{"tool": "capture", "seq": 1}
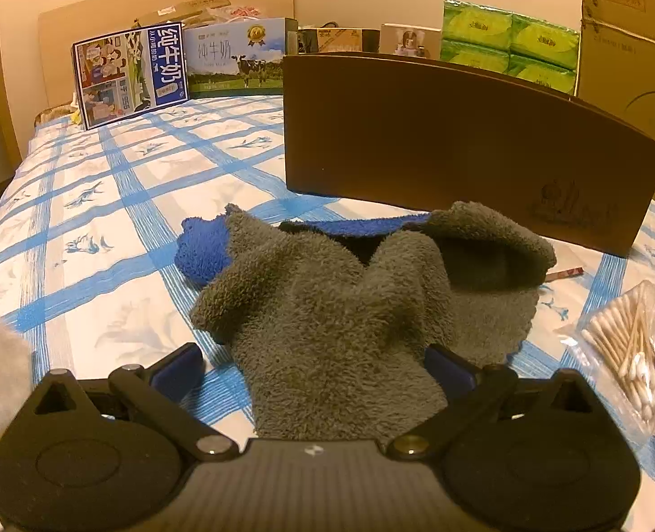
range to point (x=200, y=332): 16.1 cm
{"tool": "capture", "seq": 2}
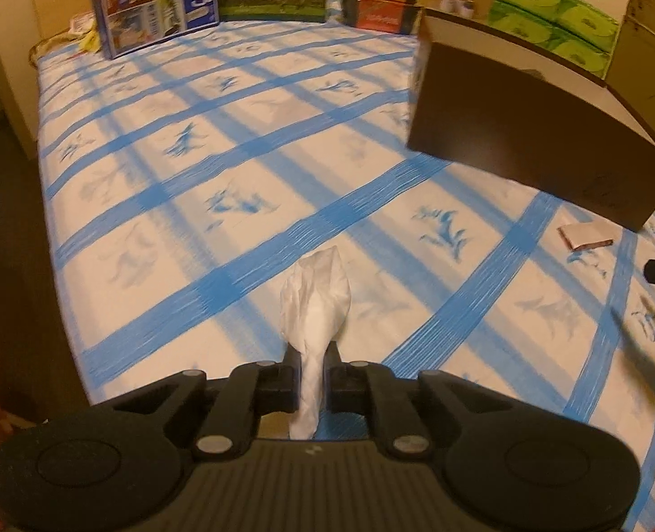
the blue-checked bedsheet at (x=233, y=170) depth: 27.9 cm
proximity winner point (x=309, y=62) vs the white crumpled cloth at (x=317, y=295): The white crumpled cloth at (x=317, y=295)
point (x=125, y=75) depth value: 42.9 cm
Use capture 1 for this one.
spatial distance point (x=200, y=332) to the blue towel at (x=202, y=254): 4.1 cm
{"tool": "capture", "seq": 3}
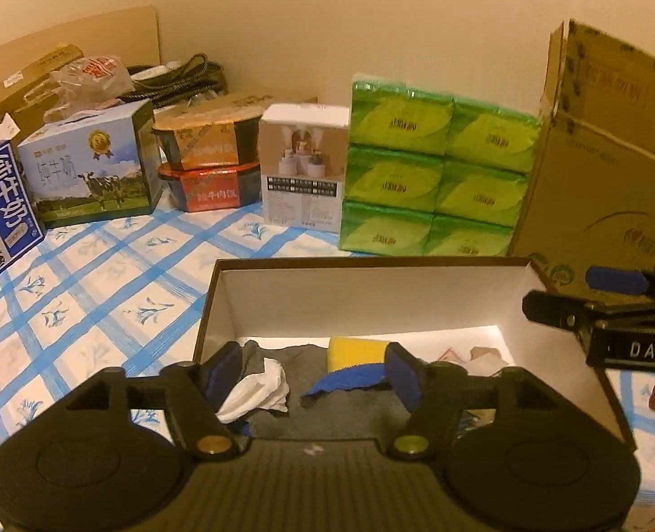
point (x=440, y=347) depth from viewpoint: 37.5 cm
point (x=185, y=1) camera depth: 100.9 cm
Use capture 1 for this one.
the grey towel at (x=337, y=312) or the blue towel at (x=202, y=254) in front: The grey towel
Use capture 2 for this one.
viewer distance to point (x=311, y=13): 62.7 cm
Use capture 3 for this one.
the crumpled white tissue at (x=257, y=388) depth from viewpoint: 27.3 cm
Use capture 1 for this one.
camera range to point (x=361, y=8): 119.5 cm
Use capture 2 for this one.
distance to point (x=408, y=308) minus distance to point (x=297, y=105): -14.6 cm
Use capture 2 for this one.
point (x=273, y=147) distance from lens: 30.3 cm
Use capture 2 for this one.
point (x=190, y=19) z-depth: 56.3 cm
